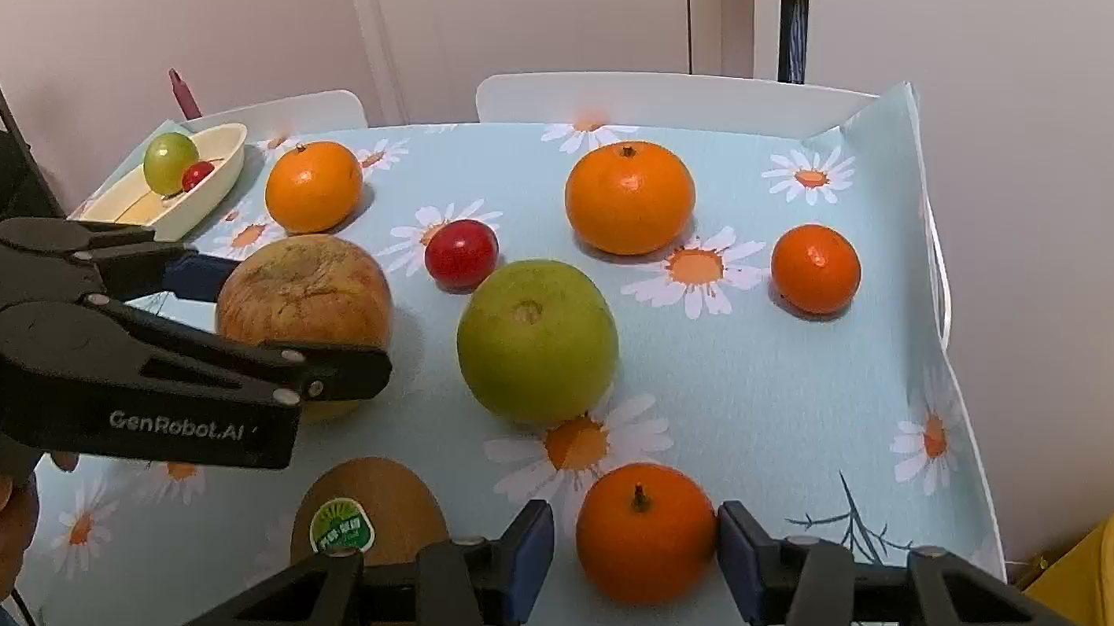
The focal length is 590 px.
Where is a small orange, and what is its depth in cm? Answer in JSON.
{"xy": [644, 533], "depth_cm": 12.7}
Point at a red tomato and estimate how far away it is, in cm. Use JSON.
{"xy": [462, 254], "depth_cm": 24.0}
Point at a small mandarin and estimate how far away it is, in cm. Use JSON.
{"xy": [816, 267], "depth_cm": 21.3}
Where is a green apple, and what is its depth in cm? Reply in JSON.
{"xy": [538, 340], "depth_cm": 17.1}
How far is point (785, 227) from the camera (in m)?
0.270
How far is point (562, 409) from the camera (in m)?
0.181
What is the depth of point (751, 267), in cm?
25.2
